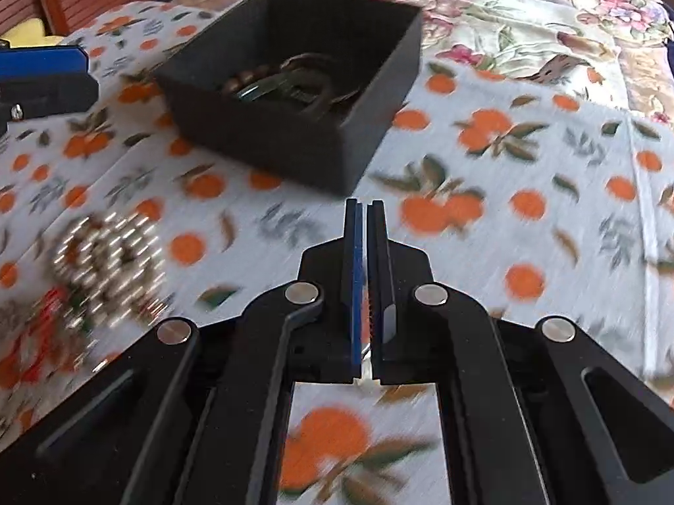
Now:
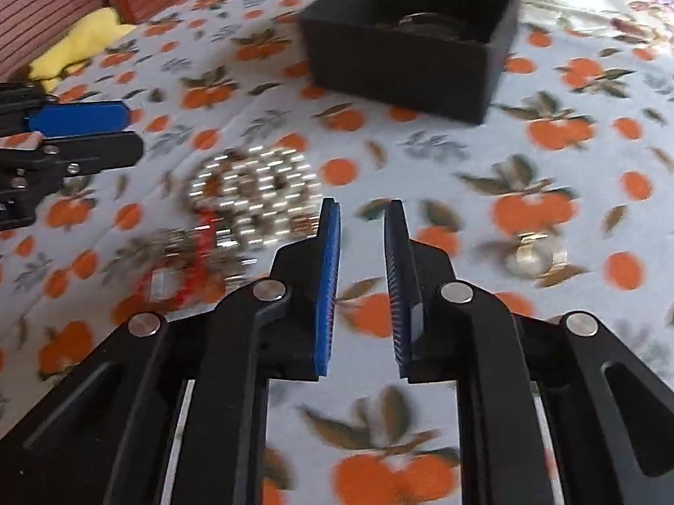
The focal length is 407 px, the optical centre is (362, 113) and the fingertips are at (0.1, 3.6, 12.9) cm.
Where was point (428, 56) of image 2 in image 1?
[280, 130]
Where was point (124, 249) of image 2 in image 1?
[3, 308]
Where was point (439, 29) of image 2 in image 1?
[316, 80]
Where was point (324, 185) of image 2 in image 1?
[168, 264]
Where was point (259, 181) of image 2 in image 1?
[110, 256]
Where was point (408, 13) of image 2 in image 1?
[293, 54]
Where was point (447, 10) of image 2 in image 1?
[337, 50]
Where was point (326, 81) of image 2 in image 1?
[192, 138]
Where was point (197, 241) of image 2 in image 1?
[53, 313]
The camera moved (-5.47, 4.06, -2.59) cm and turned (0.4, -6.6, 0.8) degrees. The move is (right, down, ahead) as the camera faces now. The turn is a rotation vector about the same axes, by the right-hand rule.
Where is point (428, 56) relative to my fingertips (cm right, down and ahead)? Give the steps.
Match in image 1: (280, 130)
Lens distortion: small
Corrected for the turn = (280, 130) rotated by (-0.4, 6.6, -0.8) degrees = (328, 133)
Parallax in x = 328 - 428 = -100 px
Pixels from centre = 328 - 362 = -34 px
Depth = (focal length * move right - pixels from centre * move ahead) / parallax = (407 * (-5.47) - (-34) * (-2.59)) / (-100) = (-2226.29 - 88.06) / (-100) = -2314.35 / (-100) = 23.1 cm
Right of the camera = (x - centre x) * depth / focal length = (428 - 362) * 23.1 / 407 = 3.7 cm
Down from the camera = (y - centre y) * depth / focal length = (56 - 113) * 23.1 / 407 = -3.2 cm
Offset = (right, down, depth) - fingertips = (3.7, -3.2, 23.1) - (0.1, 3.6, 12.9) = (3.6, -6.8, 10.2) cm
Is that point where the fingertips would close? no
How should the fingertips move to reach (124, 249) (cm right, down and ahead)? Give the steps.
Match in image 1: (3, 308)
Lens distortion: too large to triangulate
Estimated depth ~ 19.2 cm
Right of the camera ~ -13.5 cm
Down from the camera ~ 7.7 cm
Offset = (right, down, depth) - fingertips = (-13.5, 7.7, 19.2) - (0.1, 3.6, 12.9) = (-13.6, 4.1, 6.3) cm
Is that point where the fingertips would close? no
